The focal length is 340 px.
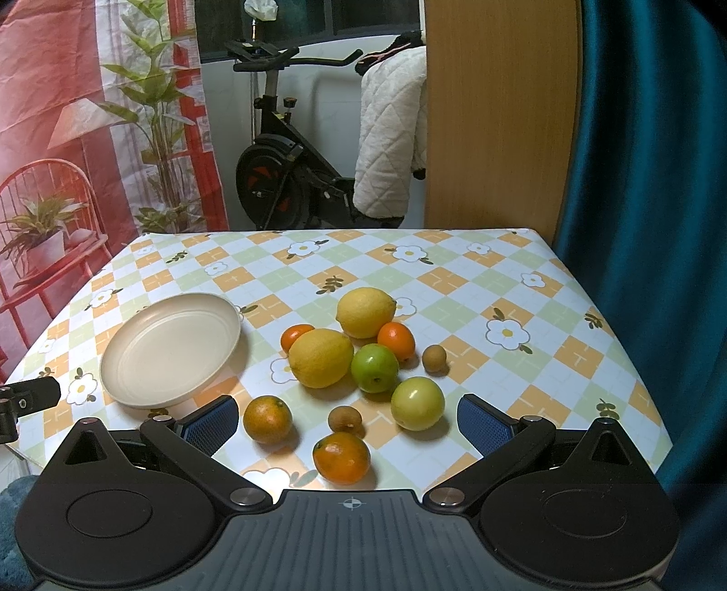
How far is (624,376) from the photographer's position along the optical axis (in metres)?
0.30

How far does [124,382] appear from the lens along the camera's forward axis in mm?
342

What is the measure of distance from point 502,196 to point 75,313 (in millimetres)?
876

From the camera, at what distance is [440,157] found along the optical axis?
65.3 cm

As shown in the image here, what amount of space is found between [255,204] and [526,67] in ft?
4.36

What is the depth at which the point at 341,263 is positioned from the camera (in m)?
0.53

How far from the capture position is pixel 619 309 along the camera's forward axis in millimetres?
440

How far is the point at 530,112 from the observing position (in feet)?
1.59

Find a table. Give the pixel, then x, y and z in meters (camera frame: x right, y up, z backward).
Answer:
(536, 291), at (0.273, 0.040, -0.441)

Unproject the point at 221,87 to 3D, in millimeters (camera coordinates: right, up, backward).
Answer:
(-632, 1138, -1293)

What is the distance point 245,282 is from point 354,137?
1165 millimetres

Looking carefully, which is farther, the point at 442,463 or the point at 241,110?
the point at 241,110

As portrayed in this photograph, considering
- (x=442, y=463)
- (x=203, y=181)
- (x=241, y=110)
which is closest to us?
(x=442, y=463)

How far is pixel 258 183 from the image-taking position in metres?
1.42

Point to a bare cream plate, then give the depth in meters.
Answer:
(170,348), 0.392 meters

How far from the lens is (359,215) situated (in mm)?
1217

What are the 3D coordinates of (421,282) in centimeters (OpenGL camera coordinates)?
(10.2, 5.1, -47.3)

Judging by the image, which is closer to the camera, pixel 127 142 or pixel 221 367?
pixel 221 367

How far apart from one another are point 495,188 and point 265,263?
0.49 metres
